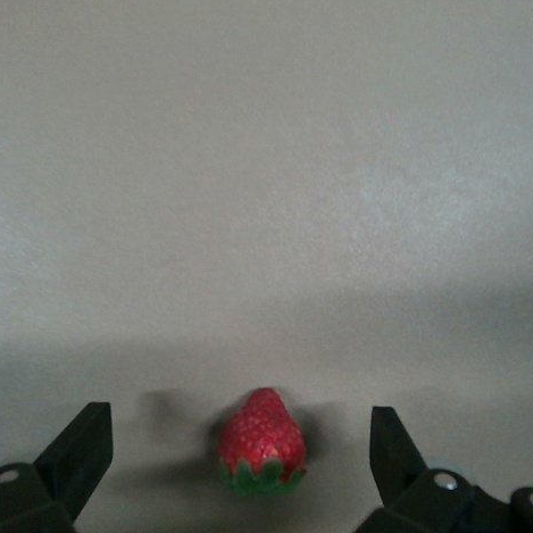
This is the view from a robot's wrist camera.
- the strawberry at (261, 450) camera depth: 13.9 cm.
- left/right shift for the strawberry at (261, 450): 0.8 cm to the right.
